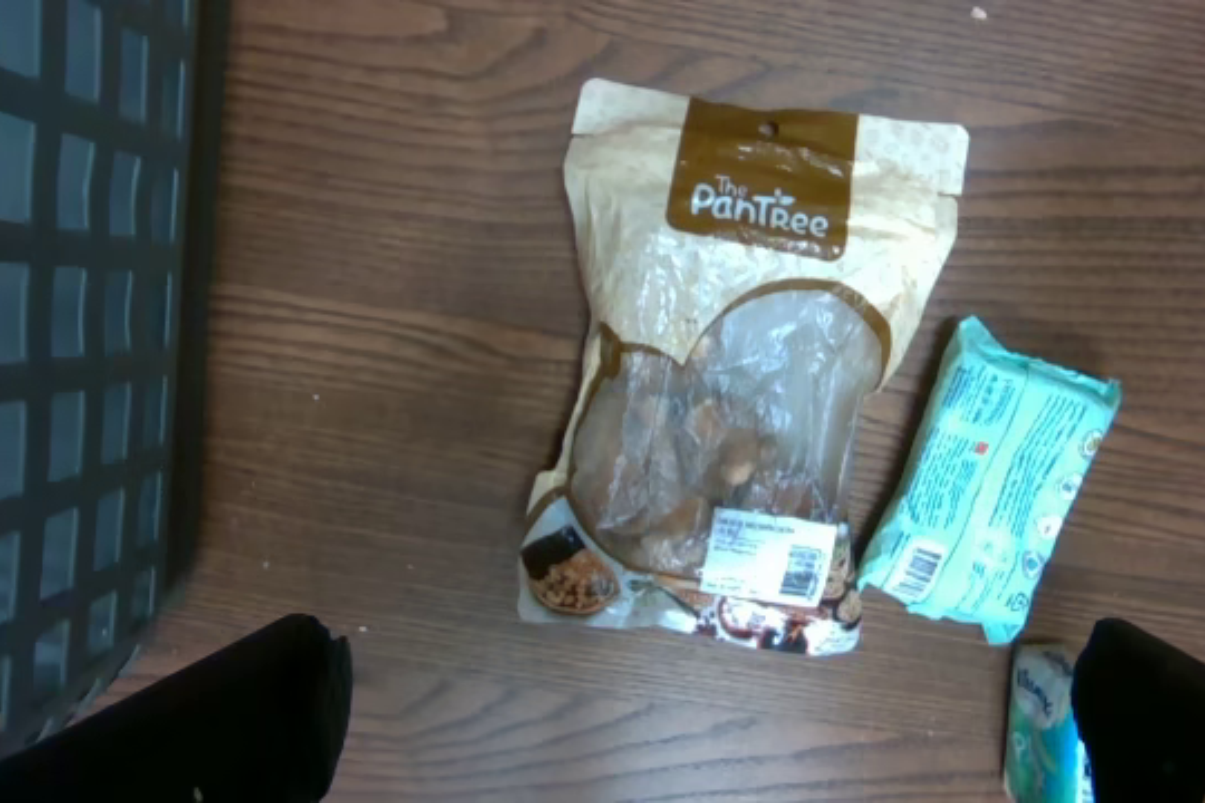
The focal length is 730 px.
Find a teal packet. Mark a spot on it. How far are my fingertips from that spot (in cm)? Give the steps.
Where the fingertips would meet: at (681, 659), depth ≈ 9.5 cm
Teal packet: at (1020, 413), depth ≈ 29.2 cm
Ahead = object depth - fingertip depth = 29.2 - 9.5 = 19.7 cm
Right of the fingertips ≈ 13.5 cm
Down from the fingertips ≈ -2.9 cm
Total distance = sqrt(ahead^2 + right^2 + down^2) = sqrt(19.7^2 + 13.5^2 + (-2.9)^2) = 24.1 cm
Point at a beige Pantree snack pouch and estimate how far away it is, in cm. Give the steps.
Position in the image: (766, 219)
Edges: (705, 631), (771, 111)
Size in the image = sqrt((771 - 705)^2 + (631 - 111)^2) = 524 px
Actual size ≈ 21.6 cm
Distance = focal length * actual size / size in the image = 730 * 21.6 / 524 = 30.1 cm
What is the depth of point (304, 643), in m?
0.087
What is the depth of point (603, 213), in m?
0.281
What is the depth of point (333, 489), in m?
0.317
